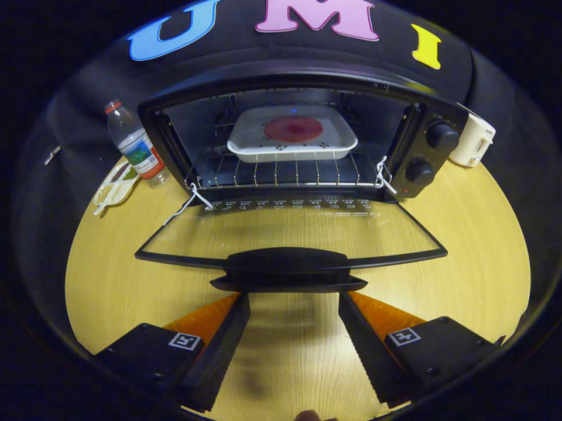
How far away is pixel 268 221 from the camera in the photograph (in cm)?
22.5

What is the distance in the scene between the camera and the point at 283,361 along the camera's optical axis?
5.24 inches

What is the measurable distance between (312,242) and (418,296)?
152mm

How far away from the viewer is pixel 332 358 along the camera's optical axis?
0.13 meters

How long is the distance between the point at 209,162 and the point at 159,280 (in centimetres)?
18.6

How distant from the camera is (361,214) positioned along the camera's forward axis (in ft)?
0.73

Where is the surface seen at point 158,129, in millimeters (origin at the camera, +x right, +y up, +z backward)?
(-113, 86, -134)

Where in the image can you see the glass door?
[288,231]

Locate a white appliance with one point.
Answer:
[475, 140]

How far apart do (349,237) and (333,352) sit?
0.486 feet

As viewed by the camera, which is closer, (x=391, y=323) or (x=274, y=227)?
(x=391, y=323)

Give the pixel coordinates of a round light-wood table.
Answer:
(107, 281)

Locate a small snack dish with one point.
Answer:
(115, 184)

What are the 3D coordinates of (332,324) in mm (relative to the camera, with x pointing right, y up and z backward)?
(49, -130, -153)

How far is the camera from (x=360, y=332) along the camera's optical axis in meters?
0.08

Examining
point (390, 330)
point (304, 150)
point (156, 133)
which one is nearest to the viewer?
point (390, 330)

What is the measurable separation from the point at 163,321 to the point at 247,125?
0.30m

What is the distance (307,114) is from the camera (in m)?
0.24

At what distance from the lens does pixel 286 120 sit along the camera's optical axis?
0.23 m

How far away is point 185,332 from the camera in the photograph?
0.245 feet

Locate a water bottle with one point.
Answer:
(133, 143)

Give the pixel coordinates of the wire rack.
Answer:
(288,173)

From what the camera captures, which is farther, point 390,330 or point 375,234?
point 375,234
